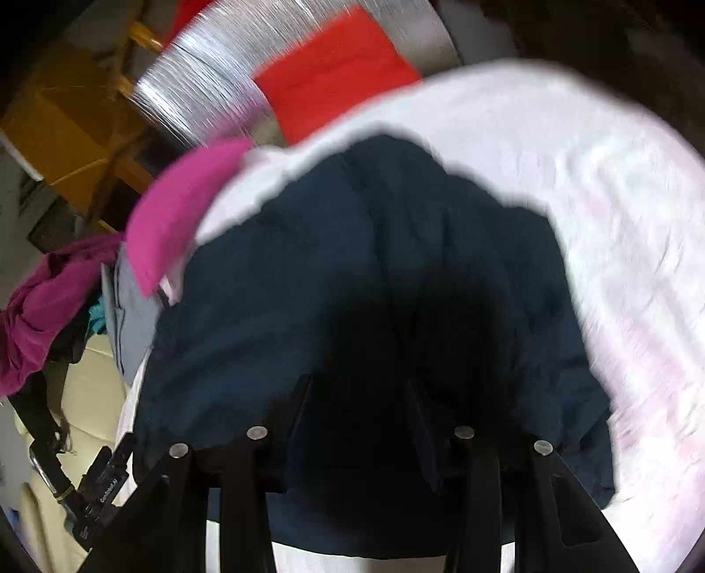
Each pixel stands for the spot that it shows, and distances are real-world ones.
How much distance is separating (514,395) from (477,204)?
0.397 ft

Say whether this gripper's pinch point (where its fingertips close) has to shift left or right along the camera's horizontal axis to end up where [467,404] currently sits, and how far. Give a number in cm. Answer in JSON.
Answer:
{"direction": "right", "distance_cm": 5.0}

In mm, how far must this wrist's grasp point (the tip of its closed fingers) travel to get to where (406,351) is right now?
30

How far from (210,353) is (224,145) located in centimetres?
49.2

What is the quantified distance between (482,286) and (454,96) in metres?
0.379

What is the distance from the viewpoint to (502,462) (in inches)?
2.52

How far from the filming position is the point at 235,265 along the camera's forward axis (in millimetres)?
206

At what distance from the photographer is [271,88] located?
1.863ft

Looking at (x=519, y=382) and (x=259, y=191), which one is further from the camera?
(x=259, y=191)

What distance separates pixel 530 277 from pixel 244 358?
0.181m

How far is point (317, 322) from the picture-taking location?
0.521 feet

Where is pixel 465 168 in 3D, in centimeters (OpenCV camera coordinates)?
(10.2, -13.1, 21.1)

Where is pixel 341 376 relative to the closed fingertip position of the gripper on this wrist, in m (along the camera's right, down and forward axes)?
(-0.009, -0.001, 0.011)

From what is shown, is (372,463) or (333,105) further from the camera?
(333,105)

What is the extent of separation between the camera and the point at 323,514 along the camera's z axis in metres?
0.111

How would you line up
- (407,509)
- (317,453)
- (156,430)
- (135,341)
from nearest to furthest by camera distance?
(407,509)
(317,453)
(156,430)
(135,341)

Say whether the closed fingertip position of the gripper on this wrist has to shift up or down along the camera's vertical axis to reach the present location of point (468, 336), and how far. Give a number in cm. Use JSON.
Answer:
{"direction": "up", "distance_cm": 2.4}

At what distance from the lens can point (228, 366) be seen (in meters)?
0.167

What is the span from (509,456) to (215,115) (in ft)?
3.574

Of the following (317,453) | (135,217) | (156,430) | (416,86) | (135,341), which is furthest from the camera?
(135,341)

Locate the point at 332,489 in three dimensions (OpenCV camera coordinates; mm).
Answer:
(-12, 91, 116)

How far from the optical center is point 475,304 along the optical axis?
129mm

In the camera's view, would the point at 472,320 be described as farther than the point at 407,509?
Yes

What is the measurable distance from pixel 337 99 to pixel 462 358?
0.666 m

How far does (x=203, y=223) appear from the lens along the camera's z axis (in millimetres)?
517

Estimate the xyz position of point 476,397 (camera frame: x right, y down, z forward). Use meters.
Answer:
(0.056, 0.040, 0.111)

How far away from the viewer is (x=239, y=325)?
180 mm
